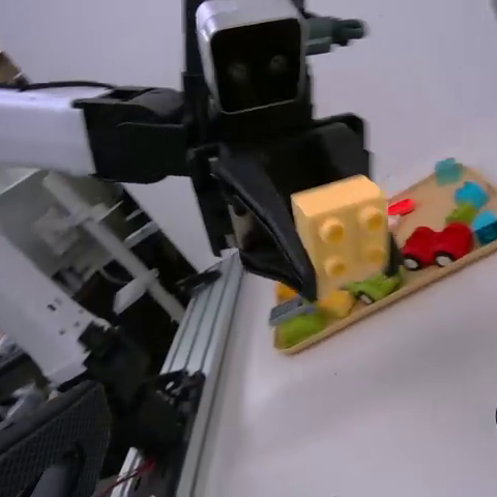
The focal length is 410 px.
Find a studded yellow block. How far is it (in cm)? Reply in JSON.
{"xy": [340, 216], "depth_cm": 14.6}
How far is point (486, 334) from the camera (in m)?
0.40
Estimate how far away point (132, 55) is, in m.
0.73
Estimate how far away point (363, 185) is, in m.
0.15
